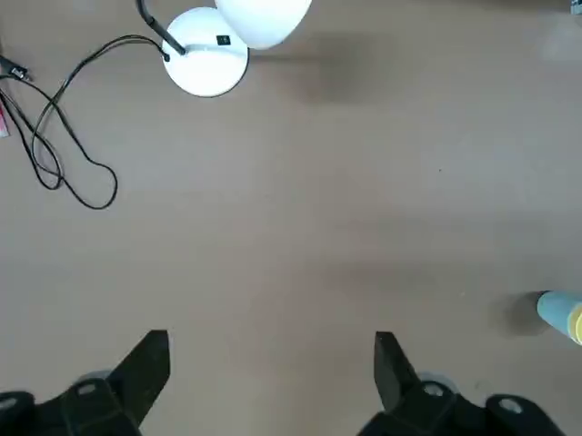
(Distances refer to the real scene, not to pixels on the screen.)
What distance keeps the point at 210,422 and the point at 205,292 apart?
0.804 ft

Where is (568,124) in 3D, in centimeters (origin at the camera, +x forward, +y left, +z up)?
(59.8, -47.2, 16.8)

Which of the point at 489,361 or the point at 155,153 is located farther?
the point at 489,361

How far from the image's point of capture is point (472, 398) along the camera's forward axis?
64.2cm

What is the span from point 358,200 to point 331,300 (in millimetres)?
182

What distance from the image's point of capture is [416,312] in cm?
62.6

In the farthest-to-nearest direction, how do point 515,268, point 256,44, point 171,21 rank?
point 515,268
point 171,21
point 256,44

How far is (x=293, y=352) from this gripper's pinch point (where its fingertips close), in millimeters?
509

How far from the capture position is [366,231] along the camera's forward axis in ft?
2.007

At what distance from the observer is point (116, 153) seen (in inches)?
23.44

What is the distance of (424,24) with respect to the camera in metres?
0.581

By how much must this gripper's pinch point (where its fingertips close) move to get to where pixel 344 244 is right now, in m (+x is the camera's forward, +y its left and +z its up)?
(0.458, -0.098, 0.013)

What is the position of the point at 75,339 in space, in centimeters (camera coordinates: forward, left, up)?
(62.4, 38.7, -20.8)

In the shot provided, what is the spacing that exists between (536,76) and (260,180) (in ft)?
1.636

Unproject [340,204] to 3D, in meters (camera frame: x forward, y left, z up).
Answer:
(0.607, -0.082, 0.031)

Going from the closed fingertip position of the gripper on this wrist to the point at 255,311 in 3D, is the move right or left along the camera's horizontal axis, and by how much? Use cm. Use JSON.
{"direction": "left", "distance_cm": 5.6}

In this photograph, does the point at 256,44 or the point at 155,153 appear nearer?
the point at 256,44

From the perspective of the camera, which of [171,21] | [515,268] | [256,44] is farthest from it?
[515,268]

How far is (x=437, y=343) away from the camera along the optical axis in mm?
632

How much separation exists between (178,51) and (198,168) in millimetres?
183

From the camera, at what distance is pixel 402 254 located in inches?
24.26

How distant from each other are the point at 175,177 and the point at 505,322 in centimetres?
63.8

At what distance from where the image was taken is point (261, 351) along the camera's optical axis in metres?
0.630

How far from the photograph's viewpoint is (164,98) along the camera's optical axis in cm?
58.8

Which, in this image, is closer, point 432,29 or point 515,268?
point 432,29

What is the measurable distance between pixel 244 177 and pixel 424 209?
315mm

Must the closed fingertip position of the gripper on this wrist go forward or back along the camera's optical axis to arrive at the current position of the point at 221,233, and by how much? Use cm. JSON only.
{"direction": "forward", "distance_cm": 45.4}
